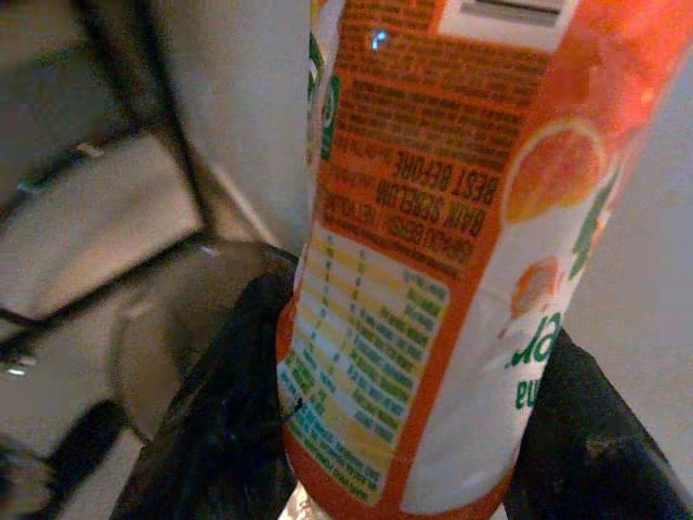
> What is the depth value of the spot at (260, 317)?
71 mm, roughly.
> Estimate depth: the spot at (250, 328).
Roughly 69 mm from the viewpoint.
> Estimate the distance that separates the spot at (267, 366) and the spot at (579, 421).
About 44 mm apart.
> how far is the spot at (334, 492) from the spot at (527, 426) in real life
Around 30 mm.
